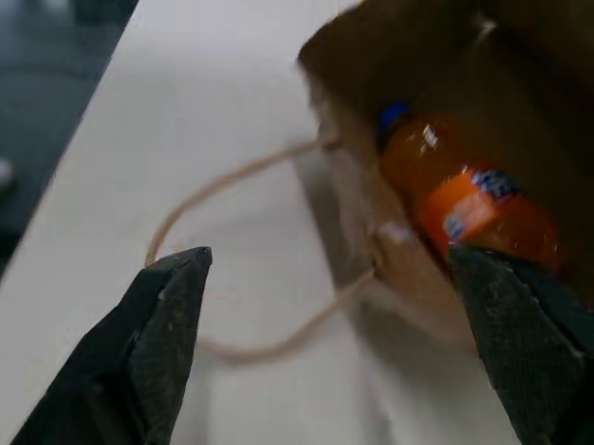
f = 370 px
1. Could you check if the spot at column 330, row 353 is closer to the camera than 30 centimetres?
Yes.
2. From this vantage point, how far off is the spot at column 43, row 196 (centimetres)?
19.5 centimetres.
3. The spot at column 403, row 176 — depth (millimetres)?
234 millimetres.
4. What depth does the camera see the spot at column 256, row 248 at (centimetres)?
20.5 centimetres.
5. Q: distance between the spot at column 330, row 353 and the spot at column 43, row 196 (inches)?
6.7 inches.
